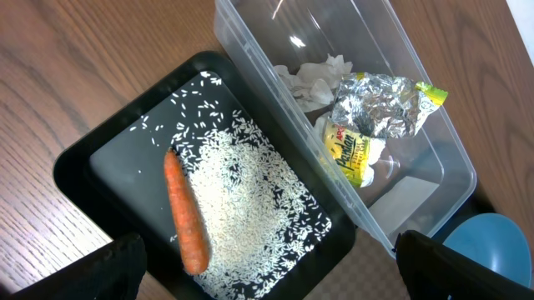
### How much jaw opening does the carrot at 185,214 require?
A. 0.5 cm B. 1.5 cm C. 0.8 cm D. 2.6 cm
D

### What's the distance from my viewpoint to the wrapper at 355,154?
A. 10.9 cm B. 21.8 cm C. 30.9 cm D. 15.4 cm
C

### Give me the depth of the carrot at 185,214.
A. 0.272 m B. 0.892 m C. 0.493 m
A

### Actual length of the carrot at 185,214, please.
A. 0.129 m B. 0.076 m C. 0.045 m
A

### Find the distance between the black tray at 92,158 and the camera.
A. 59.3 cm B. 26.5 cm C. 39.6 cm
B

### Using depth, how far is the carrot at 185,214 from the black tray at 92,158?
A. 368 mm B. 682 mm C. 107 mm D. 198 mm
C

